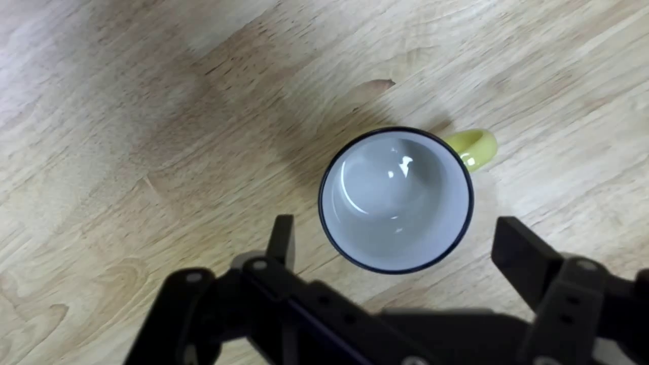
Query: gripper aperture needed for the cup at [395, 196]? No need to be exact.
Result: About 10 cm.
